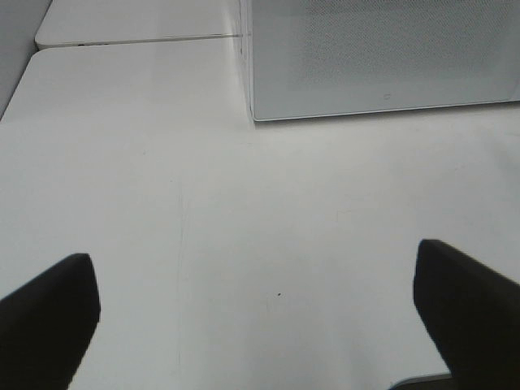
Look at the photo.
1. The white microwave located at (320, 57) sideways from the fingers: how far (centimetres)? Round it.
Roughly 8 cm to the right.
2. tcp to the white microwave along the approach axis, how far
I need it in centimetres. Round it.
Looks like 38 cm.
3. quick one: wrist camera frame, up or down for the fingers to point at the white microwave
Move up in the image.
